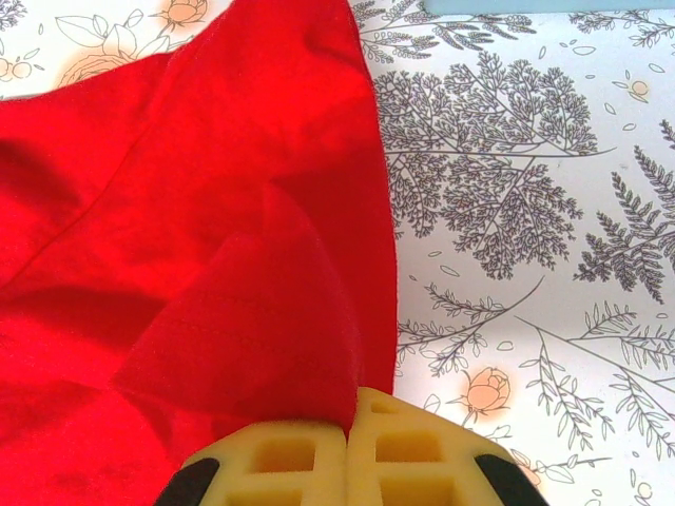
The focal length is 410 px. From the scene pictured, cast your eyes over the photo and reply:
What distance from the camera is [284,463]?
0.07 m

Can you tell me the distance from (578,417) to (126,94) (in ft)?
0.76

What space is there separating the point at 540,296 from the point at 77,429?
0.609ft

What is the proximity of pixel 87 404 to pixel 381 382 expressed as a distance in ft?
0.34

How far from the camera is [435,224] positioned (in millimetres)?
180

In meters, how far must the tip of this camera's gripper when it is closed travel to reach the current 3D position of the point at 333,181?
0.09

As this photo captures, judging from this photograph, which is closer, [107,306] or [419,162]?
[107,306]

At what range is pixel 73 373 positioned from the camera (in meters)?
0.14

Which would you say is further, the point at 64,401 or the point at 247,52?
the point at 247,52

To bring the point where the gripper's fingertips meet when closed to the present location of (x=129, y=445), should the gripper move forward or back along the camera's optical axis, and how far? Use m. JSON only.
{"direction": "forward", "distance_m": 0.045}

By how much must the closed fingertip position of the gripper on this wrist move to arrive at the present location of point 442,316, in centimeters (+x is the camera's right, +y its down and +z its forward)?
(4.2, -0.9, 8.0)

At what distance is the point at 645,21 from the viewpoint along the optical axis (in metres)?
0.20

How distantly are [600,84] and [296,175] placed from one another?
6.10 inches

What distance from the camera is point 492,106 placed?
191 millimetres

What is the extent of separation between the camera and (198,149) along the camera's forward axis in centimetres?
16.3

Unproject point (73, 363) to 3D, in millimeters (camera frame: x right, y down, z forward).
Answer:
(-93, 38, 142)

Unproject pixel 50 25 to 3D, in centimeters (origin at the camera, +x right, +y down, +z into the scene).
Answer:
(-13.5, -10.6, 18.9)

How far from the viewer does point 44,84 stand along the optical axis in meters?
0.18

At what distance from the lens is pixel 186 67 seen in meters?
0.17

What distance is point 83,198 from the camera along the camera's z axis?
0.533ft

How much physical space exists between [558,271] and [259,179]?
13.3 centimetres

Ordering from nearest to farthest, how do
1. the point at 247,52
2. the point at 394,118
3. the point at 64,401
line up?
1. the point at 64,401
2. the point at 247,52
3. the point at 394,118

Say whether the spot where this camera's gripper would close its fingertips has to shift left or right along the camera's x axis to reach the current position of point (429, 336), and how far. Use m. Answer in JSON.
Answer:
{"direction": "right", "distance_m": 0.036}

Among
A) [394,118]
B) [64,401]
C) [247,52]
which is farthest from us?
[394,118]

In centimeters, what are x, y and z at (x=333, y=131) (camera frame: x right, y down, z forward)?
(-0.3, -4.9, 16.5)

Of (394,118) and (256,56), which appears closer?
(256,56)

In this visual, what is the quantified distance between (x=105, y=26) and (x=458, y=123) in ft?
0.56
